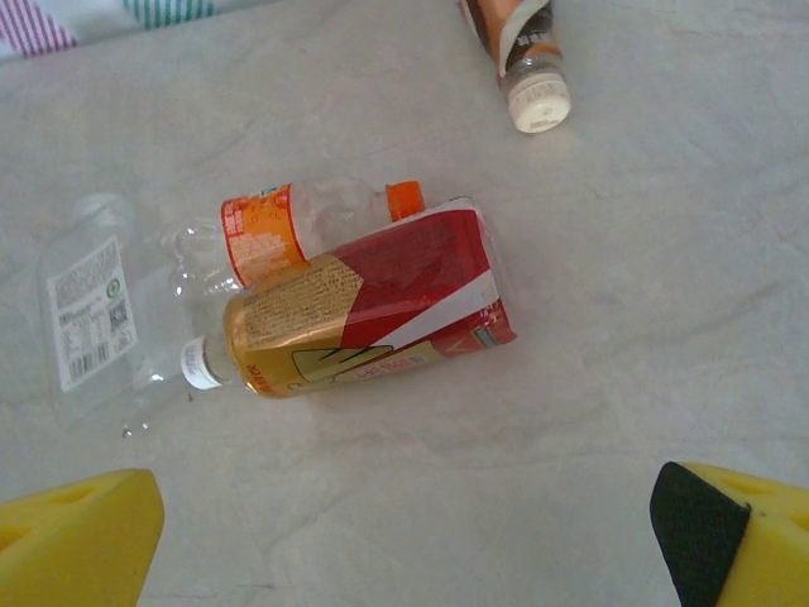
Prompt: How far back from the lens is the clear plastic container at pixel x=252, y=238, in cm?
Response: 27.5

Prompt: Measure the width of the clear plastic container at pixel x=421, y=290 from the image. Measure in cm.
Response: 6.4

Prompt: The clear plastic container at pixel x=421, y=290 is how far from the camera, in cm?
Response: 21.7

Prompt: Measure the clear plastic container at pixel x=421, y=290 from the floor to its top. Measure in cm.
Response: 6.6

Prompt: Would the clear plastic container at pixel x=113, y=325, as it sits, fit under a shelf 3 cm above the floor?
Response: No.

